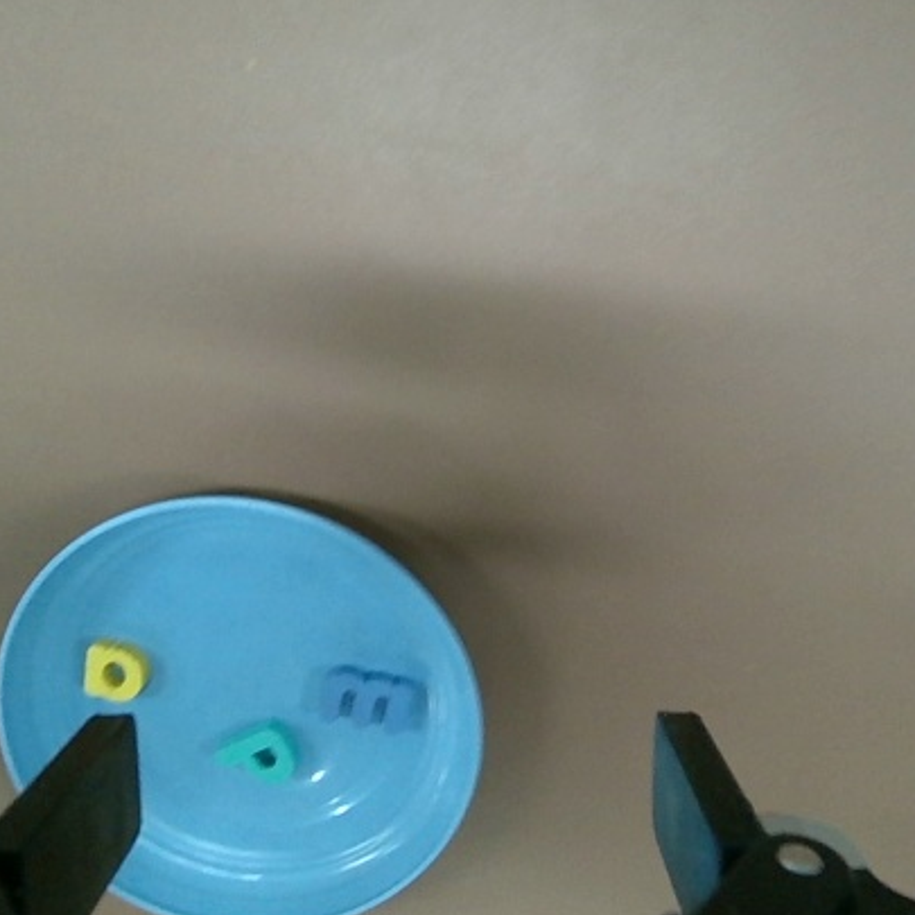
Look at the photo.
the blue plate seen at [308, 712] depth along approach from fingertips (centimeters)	20.1
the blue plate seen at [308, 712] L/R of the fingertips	left
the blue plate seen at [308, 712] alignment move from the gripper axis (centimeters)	left: 5.2 and down: 8.9
